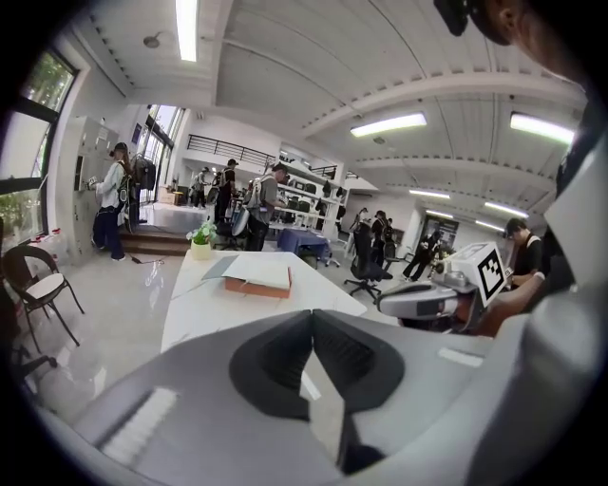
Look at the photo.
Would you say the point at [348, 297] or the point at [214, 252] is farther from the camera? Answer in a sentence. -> Of the point at [348, 297] and the point at [214, 252], the one sitting further away is the point at [214, 252].
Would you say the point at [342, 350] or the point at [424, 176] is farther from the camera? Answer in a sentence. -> Of the point at [342, 350] and the point at [424, 176], the one sitting further away is the point at [424, 176].
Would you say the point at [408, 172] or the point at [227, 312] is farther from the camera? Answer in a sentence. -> Of the point at [408, 172] and the point at [227, 312], the one sitting further away is the point at [408, 172].
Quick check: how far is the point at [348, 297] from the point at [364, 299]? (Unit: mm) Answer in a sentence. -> The distance separating the point at [348, 297] and the point at [364, 299] is roughly 1691 mm.
